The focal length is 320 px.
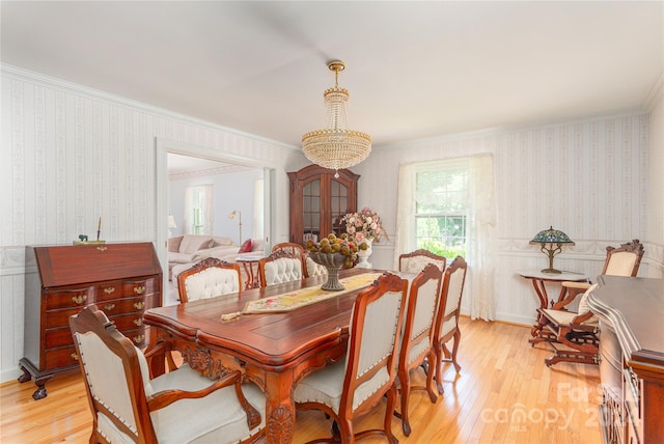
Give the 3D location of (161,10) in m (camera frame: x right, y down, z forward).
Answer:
(-0.96, -1.19, 1.80)

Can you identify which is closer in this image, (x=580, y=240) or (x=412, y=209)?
(x=580, y=240)

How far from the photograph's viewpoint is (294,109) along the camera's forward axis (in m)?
3.41

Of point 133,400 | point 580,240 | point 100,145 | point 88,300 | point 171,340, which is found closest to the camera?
point 133,400

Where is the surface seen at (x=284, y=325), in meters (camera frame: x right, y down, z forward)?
(-0.24, 0.53, 1.64)

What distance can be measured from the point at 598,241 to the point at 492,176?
134cm

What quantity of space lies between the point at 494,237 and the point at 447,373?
7.09 ft

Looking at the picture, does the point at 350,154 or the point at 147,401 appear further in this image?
the point at 350,154

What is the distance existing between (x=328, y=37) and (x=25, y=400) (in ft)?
10.7

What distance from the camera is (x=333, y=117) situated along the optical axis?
2.66 meters

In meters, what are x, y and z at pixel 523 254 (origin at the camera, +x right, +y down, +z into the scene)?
(2.40, 0.41, 4.02)

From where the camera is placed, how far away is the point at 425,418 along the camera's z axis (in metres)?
2.08

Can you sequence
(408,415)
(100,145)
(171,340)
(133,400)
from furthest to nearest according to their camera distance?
(100,145) > (408,415) > (171,340) > (133,400)

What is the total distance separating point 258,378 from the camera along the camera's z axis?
135 centimetres

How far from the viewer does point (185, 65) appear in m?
2.45

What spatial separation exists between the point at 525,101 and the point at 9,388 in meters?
5.06

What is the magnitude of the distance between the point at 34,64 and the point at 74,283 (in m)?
1.69

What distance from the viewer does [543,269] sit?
3.82 metres

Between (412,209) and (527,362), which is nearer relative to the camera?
(527,362)

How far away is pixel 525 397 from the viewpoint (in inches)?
91.3

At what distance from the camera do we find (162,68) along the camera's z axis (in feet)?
8.16

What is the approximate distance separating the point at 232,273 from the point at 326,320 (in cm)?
104

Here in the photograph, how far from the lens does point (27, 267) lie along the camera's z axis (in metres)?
2.57
